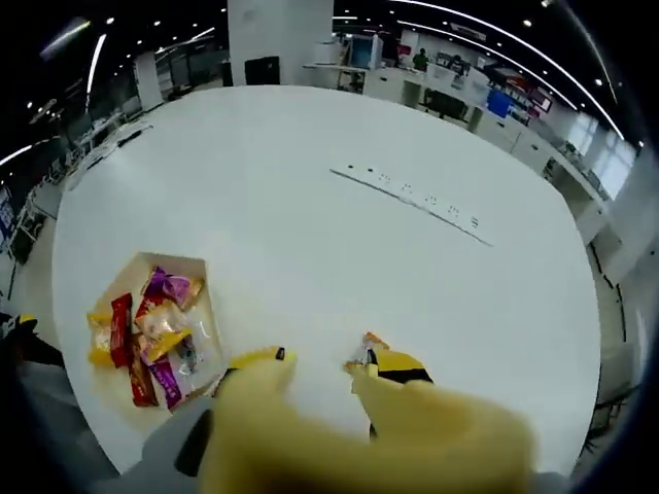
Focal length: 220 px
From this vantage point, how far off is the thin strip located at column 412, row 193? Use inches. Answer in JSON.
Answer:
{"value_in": 12.6}
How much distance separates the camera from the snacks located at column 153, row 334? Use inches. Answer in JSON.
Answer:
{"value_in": 5.6}
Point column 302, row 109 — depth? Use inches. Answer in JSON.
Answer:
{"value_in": 21.9}
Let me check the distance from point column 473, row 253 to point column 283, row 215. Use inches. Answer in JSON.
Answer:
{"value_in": 10.5}
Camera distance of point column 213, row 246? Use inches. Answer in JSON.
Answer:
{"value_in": 9.8}
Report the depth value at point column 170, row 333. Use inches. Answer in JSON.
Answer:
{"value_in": 5.8}
